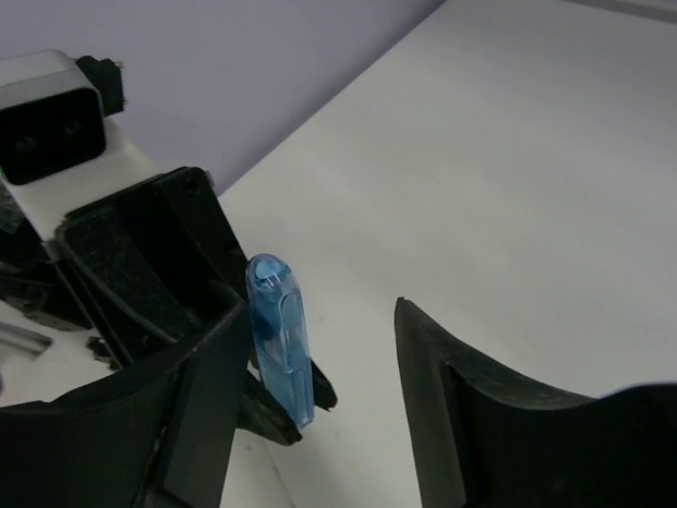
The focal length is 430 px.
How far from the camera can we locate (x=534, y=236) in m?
0.457

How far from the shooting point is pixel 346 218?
22.95 inches

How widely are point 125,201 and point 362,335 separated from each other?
1.106 feet

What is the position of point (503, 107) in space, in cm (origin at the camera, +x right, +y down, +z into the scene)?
(21.8, -19.4, 56.8)

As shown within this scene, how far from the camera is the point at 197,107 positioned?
0.677 m

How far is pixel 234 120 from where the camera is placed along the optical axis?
72.1cm

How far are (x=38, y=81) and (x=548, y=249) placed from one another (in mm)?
437

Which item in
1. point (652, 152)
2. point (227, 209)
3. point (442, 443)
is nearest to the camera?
point (442, 443)

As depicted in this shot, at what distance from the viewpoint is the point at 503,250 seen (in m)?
0.463

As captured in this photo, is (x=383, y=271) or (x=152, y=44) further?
(x=152, y=44)

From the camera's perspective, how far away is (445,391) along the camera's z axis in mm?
83

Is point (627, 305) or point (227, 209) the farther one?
point (227, 209)

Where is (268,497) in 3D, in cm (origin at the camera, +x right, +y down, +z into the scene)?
(-7.1, 24.6, 43.2)

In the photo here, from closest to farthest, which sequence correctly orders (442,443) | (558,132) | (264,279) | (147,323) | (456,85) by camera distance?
(442,443) < (264,279) < (147,323) < (558,132) < (456,85)

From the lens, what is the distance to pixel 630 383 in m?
0.353

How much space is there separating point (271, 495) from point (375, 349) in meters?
0.180

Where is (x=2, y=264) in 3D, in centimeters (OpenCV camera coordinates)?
(-18.5, 0.6, 23.4)

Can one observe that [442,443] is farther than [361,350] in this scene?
No

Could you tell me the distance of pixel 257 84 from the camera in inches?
27.78

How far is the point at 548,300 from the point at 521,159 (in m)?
0.186

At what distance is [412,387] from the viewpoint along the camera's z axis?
0.118 metres

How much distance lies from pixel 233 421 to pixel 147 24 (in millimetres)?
626

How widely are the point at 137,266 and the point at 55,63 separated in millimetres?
85
